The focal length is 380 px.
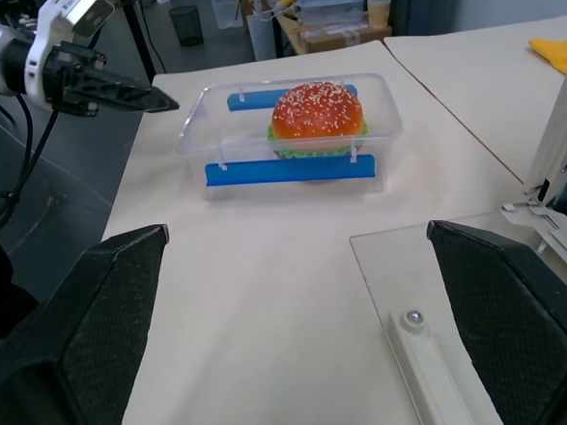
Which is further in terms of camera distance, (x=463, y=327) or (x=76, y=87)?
(x=76, y=87)

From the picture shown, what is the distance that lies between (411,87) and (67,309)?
0.511m

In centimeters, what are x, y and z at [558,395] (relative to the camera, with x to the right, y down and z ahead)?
(4.2, 2.8, 5.9)

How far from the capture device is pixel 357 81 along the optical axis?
40.5 cm

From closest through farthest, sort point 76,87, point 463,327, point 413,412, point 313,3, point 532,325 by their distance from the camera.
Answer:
1. point 532,325
2. point 463,327
3. point 413,412
4. point 76,87
5. point 313,3

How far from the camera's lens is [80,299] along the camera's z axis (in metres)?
0.063

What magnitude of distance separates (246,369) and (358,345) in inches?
2.92

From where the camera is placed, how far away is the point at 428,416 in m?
0.207

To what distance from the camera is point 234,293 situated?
291mm

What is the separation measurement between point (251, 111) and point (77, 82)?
0.616ft

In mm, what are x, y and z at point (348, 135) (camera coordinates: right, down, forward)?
(53, -63, 313)

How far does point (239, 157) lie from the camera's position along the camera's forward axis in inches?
12.82

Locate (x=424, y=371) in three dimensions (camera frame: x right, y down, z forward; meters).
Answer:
(0.082, 0.092, 0.222)

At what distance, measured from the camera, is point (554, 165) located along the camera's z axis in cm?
25.3

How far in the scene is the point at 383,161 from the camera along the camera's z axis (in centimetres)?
38.7

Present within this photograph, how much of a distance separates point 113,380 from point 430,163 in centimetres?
36.4

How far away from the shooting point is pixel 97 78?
313 mm

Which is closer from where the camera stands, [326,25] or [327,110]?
[327,110]

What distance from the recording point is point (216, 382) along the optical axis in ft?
0.799

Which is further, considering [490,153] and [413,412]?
[490,153]

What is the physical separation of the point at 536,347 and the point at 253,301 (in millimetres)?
235

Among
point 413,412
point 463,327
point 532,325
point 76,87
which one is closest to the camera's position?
point 532,325

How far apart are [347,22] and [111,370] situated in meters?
1.107
